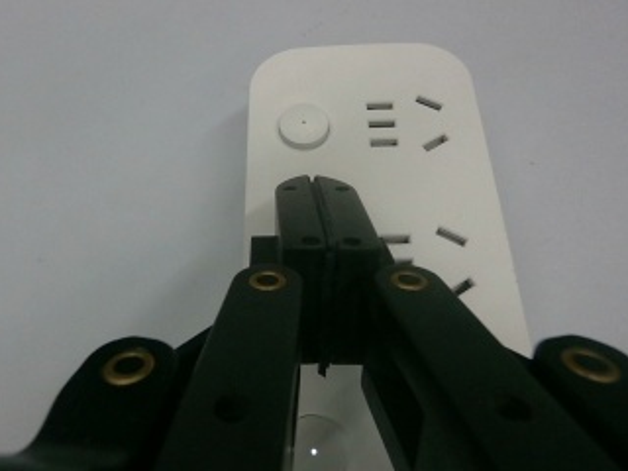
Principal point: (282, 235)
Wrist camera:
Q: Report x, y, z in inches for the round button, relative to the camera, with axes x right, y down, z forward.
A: (0.3, -1.3, 4.9)
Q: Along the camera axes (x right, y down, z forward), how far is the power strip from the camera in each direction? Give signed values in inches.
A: (2.0, -0.5, 4.6)
